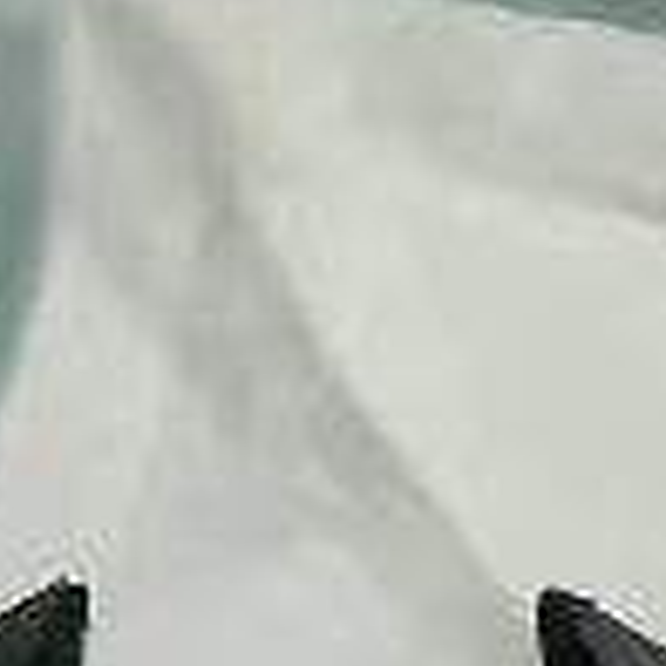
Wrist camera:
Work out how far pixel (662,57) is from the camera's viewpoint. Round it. Looks like 34 cm.
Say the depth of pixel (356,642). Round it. About 34 cm from the camera.
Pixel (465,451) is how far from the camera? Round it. Approximately 34 cm.
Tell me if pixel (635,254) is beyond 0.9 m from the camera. Nope
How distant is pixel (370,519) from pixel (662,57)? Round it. My estimate is 11 cm.
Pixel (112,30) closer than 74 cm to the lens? Yep
